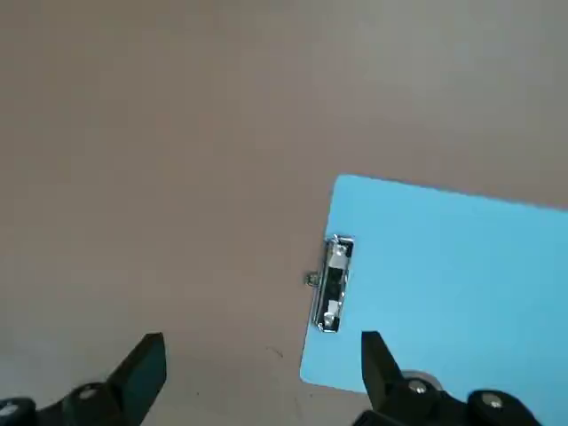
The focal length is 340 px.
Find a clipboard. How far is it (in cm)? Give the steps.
Position in the image: (458, 275)
Opposite edges: (432, 375), (463, 194)
Size in the image = sqrt((463 - 432)**2 + (375 - 194)**2) = 184 px
Actual size ~ 18.9 cm
Distance from the camera = focal length * actual size / size in the image = 340 * 18.9 / 184 = 34.9 cm
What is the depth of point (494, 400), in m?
0.09
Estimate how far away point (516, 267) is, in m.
0.34
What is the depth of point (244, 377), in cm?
36.6
